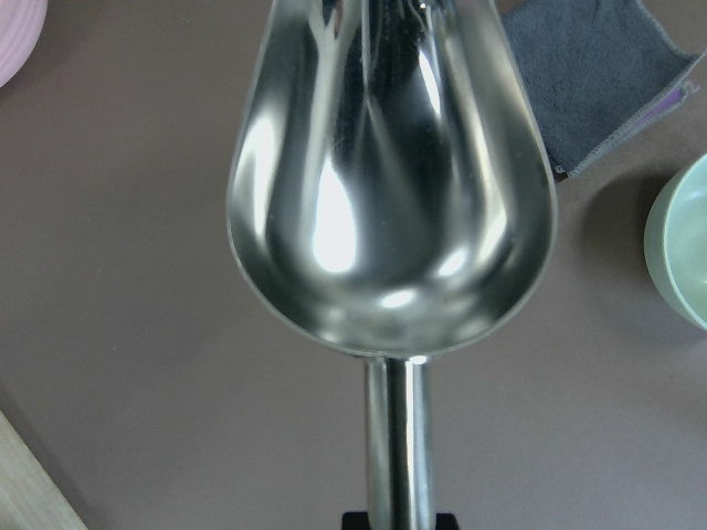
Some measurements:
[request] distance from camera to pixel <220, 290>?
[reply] I'd estimate 36.0 cm.
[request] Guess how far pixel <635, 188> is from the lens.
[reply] I'd estimate 37.0 cm.
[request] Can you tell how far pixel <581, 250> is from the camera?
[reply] Maybe 37.0 cm.
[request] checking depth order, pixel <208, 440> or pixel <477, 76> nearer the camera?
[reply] Pixel <477, 76> is nearer.
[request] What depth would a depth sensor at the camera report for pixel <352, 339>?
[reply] Roughly 13.4 cm from the viewpoint.
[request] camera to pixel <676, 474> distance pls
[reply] Pixel <676, 474> sits about 37.3 cm away.
